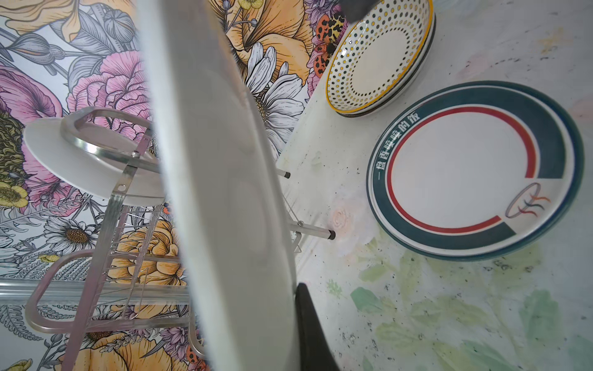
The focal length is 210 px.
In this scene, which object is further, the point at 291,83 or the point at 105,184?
the point at 291,83

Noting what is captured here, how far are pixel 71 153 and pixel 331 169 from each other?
397 millimetres

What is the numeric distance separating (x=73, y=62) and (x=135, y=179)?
353mm

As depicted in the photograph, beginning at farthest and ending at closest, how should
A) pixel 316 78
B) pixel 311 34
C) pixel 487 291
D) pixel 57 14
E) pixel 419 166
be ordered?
1. pixel 316 78
2. pixel 311 34
3. pixel 57 14
4. pixel 419 166
5. pixel 487 291

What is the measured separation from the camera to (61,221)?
20.74 inches

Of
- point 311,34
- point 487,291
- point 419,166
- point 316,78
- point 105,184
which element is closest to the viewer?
point 487,291

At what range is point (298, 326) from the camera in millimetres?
70

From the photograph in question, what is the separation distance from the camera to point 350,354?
304 mm

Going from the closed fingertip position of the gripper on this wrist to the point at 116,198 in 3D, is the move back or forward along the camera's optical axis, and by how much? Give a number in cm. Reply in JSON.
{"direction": "forward", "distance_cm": 12.6}

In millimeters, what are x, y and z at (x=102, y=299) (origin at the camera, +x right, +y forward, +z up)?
(-553, 617, -334)

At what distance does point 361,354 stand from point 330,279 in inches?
4.10

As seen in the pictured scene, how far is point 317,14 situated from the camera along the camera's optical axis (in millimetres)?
531

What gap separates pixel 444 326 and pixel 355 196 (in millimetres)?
197

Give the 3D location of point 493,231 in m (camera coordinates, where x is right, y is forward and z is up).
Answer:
(0.192, 0.196, -0.046)

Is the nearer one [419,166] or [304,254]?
[419,166]

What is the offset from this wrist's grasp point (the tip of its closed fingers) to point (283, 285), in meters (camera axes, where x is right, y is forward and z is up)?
(-0.001, -0.013, 0.012)

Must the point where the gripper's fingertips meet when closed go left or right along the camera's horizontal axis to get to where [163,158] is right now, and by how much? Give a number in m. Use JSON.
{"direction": "left", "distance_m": 0.027}

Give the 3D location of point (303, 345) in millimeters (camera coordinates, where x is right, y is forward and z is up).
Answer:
(4, 62, -47)

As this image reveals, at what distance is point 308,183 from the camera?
49.8 cm

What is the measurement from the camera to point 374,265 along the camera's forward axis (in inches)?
12.28

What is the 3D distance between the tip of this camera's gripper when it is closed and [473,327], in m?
0.239

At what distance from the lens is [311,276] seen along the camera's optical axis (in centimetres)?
40.8

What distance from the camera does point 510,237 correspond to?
18.2 cm

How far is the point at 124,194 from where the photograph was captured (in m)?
0.223

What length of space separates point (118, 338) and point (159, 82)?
810 millimetres

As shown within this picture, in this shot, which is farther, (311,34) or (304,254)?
(311,34)

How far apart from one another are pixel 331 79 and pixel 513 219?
1.213 ft
